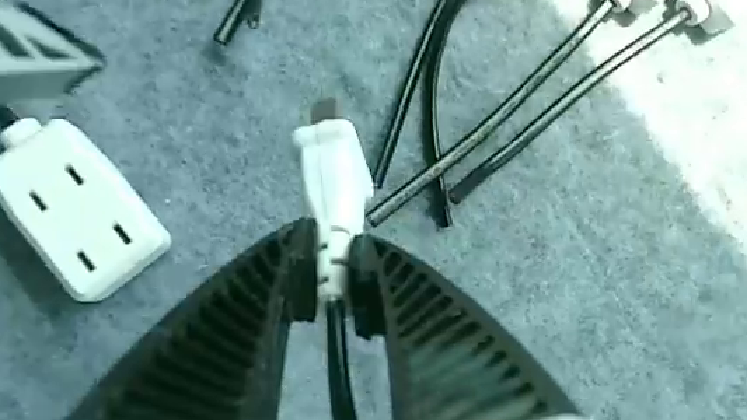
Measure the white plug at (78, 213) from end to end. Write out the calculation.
True size: about 5.8 cm
Opposite edges: (9, 127), (130, 278)
Apparent size = sqrt((130 - 9)^2 + (278 - 127)^2) = 193 px
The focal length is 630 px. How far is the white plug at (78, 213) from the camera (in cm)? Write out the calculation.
Distance = focal length * true size / apparent size = 630 * 5.8 / 193 = 18.9 cm
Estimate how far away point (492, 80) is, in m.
0.234
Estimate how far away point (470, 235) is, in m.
0.221
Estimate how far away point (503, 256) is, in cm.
22.2
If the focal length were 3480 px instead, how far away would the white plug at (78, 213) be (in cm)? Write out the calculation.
Distance = focal length * true size / apparent size = 3480 * 5.8 / 193 = 104.6 cm
